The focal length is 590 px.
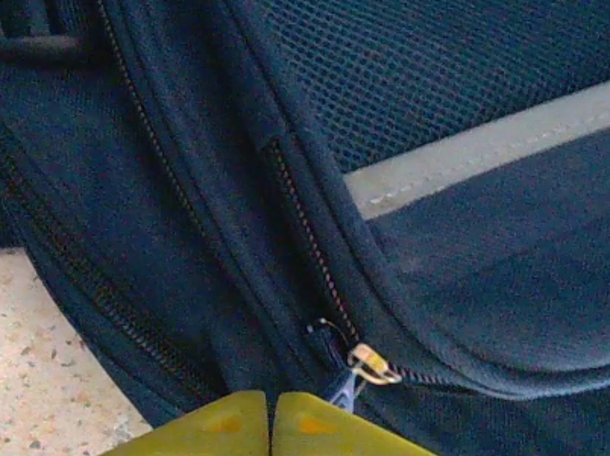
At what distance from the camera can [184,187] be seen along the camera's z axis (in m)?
0.120

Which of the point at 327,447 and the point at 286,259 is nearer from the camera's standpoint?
the point at 327,447

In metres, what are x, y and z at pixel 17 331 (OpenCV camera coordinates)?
(-0.087, 0.031, 0.172)

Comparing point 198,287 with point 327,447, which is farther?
point 198,287

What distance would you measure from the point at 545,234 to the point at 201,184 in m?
0.071

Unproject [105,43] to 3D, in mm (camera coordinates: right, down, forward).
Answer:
(-44, -41, 127)

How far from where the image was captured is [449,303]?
0.380ft

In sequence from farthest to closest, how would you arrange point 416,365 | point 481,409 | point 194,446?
point 481,409 > point 416,365 > point 194,446

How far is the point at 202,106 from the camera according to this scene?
120 mm

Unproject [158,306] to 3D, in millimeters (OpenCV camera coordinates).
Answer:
(-32, 17, 129)

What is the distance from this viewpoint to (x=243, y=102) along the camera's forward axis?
0.379 ft

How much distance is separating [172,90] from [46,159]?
0.033 m

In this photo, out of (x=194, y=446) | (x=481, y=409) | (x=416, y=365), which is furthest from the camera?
(x=481, y=409)

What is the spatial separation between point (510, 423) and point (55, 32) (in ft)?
0.448

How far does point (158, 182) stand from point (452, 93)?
6.7 cm

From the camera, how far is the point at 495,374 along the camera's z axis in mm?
116

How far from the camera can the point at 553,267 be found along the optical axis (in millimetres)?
124

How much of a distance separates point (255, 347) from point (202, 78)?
0.191 ft

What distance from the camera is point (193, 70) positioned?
12.0 cm

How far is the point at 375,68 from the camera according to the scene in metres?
0.124

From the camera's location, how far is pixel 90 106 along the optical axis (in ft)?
0.421

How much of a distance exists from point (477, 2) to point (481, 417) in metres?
0.095
